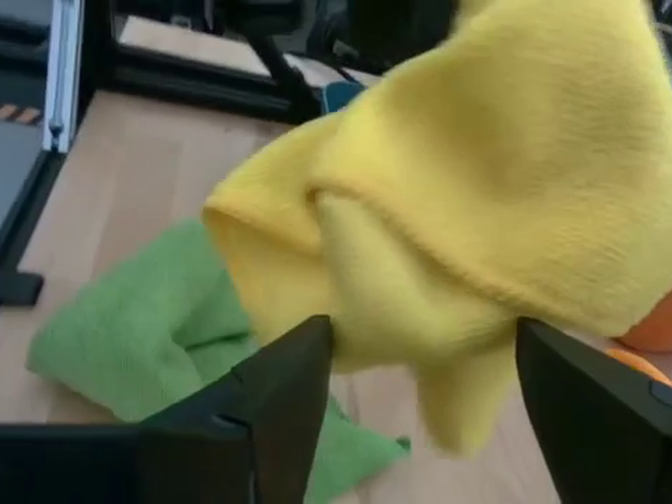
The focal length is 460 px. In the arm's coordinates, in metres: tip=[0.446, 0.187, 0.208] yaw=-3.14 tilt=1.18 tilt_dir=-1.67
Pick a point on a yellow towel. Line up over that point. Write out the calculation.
Yellow towel: at (492, 196)
Spot straight below the gripper: (428, 331)
Error right in the image: about 0.009 m
Error up in the image: about 0.023 m
Image right, in the arm's axes = (cos(yaw), sin(yaw)) = (cos(-3.14), sin(-3.14)) = (-1.000, -0.002)
Image up, in the arm's axes = (-sin(yaw), cos(yaw)) = (0.002, -1.000)
Move = error right * image right + error up * image up = 0.009 * (-1.000, -0.002) + 0.023 * (0.002, -1.000) = (-0.009, -0.023) m
New position = tip + move = (0.446, 0.187) + (-0.009, -0.023) = (0.437, 0.164) m
Length of the move = sqrt((-0.009)^2 + (-0.023)^2) = 0.025 m
Lined up already (within 0.02 m)? 0.025 >= 0.02, so no
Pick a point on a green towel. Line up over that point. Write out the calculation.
Green towel: at (147, 338)
Spot straight below the gripper: (428, 331)
Error right in the image: about -0.101 m
Error up in the image: about 0.070 m
Image right, in the arm's axes = (cos(yaw), sin(yaw)) = (cos(-3.14), sin(-3.14)) = (-1.000, -0.002)
Image up, in the arm's axes = (-sin(yaw), cos(yaw)) = (0.002, -1.000)
Move = error right * image right + error up * image up = -0.101 * (-1.000, -0.002) + 0.070 * (0.002, -1.000) = (0.101, -0.070) m
New position = tip + move = (0.446, 0.187) + (0.101, -0.070) = (0.547, 0.117) m
Length of the move = sqrt(0.101^2 + (-0.070)^2) = 0.123 m
Lined up already (within 0.02 m)? 0.123 >= 0.02, so no
